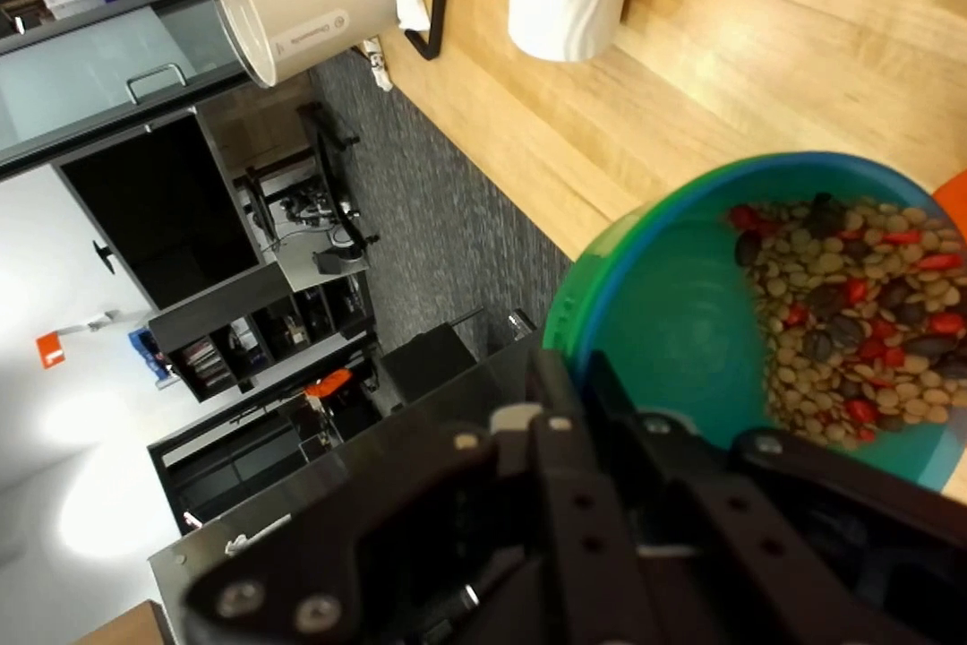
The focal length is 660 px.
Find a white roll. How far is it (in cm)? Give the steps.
Location: (562, 30)
Opposite edges: (509, 30), (615, 30)
Span in pixels = 615 - 509 = 106 px
True span ≈ 5.0 cm
Depth = focal length × true span / span in pixels = 660 × 5.0 / 106 = 31.1 cm
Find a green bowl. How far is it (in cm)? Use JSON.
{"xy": [654, 305], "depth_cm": 19.8}
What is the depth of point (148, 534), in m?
4.688
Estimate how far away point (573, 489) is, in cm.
9.8
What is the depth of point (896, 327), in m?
0.178
